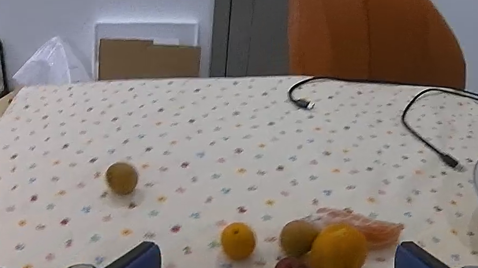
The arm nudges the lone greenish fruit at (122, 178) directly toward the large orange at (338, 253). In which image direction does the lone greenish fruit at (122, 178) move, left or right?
right

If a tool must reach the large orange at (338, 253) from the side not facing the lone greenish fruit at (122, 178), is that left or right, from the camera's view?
right

